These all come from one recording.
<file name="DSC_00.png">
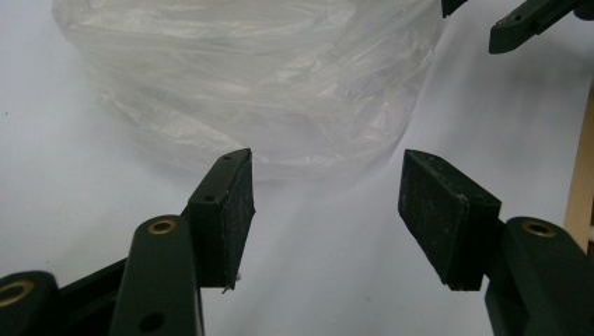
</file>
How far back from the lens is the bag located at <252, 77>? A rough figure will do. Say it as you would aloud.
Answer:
Two hundred twenty-eight millimetres.
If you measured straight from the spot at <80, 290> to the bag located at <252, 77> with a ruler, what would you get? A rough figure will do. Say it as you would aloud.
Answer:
One hundred ninety-one millimetres.
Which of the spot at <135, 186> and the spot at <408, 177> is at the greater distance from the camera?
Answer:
The spot at <135, 186>.
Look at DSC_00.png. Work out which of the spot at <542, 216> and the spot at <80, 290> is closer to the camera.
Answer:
The spot at <80, 290>.
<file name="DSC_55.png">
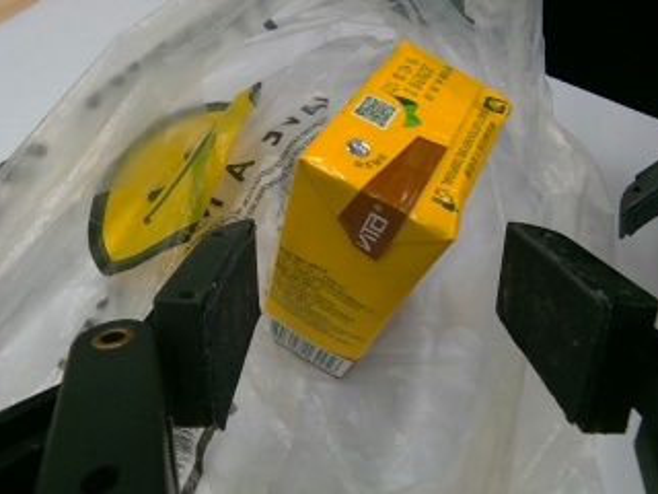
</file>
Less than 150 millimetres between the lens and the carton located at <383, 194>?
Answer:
Yes.
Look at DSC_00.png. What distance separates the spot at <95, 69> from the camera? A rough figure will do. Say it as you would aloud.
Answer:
Two hundred eight millimetres.
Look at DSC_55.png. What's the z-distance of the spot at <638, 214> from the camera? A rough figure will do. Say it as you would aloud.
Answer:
One hundred seventy-five millimetres.
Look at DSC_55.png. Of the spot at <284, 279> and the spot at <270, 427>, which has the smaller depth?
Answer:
The spot at <284, 279>.
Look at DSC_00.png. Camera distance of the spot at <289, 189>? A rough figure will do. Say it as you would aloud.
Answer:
One hundred ninety-five millimetres.
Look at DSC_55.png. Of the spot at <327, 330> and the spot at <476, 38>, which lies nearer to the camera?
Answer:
The spot at <327, 330>.
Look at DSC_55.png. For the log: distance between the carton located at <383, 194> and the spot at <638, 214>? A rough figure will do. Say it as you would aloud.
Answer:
One hundred thirty-three millimetres.
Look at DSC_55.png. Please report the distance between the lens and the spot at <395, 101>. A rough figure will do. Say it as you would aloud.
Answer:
One hundred nineteen millimetres.
